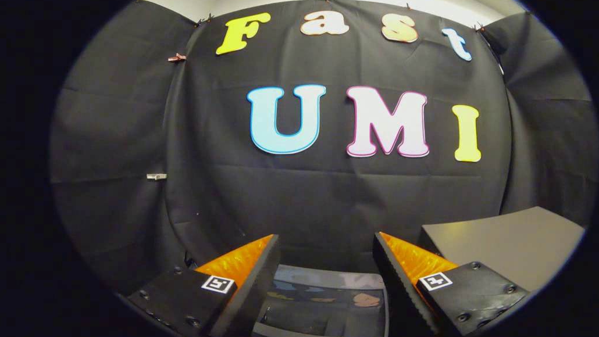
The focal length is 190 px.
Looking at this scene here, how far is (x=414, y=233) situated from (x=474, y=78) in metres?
0.843

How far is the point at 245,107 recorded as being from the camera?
697mm

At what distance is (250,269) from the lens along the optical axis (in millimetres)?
100

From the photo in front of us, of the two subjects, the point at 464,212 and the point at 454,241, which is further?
the point at 464,212

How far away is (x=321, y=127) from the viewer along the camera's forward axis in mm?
642

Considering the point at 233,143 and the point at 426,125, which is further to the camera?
the point at 233,143

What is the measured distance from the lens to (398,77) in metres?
0.565

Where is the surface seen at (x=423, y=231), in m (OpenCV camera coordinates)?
(0.223, 0.138, 0.279)

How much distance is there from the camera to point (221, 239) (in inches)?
30.41

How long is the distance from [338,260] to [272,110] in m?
0.709

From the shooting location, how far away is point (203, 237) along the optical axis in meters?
0.797

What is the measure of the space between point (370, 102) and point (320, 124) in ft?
0.654

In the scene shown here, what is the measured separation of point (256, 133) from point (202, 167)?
306 mm

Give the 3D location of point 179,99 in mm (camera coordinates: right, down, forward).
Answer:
(-625, -387, 769)

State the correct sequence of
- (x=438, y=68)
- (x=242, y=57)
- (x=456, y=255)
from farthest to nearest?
(x=242, y=57) > (x=438, y=68) > (x=456, y=255)

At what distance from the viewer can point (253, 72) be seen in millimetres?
680

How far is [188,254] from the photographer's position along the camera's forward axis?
0.702 meters
